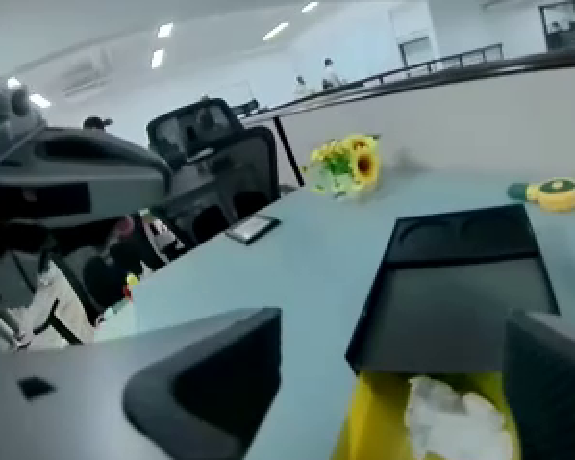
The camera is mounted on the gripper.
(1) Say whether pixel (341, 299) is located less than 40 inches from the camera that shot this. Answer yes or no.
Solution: yes
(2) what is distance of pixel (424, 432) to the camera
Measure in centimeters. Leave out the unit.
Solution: 22.7
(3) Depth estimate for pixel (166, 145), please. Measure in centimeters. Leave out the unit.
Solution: 98.7
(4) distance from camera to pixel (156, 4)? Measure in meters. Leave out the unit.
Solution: 2.449
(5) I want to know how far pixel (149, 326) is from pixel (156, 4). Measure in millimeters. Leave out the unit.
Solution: 3162
